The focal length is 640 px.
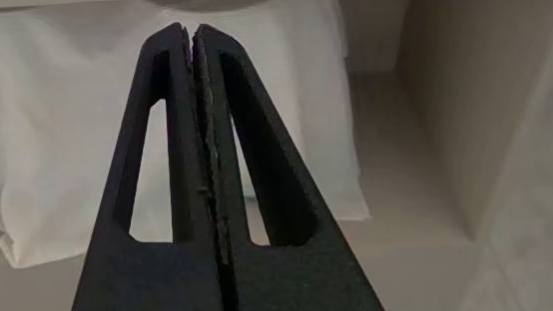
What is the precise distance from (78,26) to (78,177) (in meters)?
0.206

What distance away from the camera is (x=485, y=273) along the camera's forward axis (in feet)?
4.364

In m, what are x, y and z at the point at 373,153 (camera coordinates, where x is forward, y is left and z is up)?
(0.979, -0.133, 0.007)

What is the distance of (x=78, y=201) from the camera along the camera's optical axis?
0.812 m

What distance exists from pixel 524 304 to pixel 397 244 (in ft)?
1.753

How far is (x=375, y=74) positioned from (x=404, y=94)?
0.056 meters

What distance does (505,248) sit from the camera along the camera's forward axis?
1371mm

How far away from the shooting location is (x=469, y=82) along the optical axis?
85.7 centimetres

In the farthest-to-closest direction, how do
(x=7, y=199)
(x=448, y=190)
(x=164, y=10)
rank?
(x=448, y=190) → (x=7, y=199) → (x=164, y=10)

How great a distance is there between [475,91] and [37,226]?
564 millimetres

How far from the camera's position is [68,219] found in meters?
0.810

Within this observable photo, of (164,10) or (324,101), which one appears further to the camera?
(324,101)

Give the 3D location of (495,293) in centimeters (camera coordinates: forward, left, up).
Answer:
(132.1, -38.4, -24.4)

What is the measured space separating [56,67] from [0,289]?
34.0cm

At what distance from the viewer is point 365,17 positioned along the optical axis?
3.370 ft

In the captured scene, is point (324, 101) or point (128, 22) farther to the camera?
point (324, 101)

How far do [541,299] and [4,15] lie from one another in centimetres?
108.3

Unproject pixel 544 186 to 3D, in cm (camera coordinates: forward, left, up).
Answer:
(148.6, -53.4, -5.6)

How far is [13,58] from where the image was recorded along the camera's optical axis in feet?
2.273

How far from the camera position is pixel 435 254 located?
902 millimetres

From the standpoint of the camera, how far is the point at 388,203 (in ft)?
3.027

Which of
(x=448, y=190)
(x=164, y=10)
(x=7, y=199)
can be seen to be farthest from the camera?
(x=448, y=190)

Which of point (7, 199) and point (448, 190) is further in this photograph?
point (448, 190)
